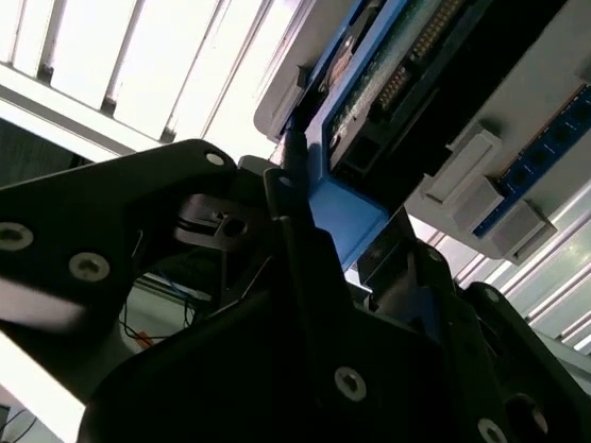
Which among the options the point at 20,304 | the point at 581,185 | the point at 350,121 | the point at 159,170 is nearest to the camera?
the point at 20,304

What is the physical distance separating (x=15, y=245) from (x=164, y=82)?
20.8 cm

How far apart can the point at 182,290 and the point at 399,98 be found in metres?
1.077

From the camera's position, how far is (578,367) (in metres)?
0.375

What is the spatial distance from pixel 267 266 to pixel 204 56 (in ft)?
0.628

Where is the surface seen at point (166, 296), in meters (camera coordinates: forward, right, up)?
(1.259, -0.382, -0.223)

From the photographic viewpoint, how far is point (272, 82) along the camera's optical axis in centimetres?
24.3

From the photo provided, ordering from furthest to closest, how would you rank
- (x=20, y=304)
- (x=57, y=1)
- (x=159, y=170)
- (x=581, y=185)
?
(x=581, y=185) → (x=57, y=1) → (x=159, y=170) → (x=20, y=304)

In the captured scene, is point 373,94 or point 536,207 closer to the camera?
point 373,94

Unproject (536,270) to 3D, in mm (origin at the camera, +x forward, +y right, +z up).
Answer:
(316, 184, -37)

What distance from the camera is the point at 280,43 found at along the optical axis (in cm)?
23.6

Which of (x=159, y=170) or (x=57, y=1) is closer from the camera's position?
(x=159, y=170)

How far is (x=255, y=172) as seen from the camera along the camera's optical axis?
0.389 feet

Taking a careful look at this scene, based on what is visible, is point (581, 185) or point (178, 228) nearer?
point (178, 228)

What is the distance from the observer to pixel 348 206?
0.386 feet

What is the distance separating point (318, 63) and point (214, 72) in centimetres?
6.4

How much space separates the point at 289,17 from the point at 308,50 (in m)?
0.020

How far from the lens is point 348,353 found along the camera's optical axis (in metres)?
0.068

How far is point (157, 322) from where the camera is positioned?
132.4cm

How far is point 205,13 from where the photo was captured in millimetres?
229

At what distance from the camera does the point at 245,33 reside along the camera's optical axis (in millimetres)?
234

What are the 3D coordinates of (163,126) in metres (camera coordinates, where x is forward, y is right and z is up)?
(0.267, -0.084, 0.060)
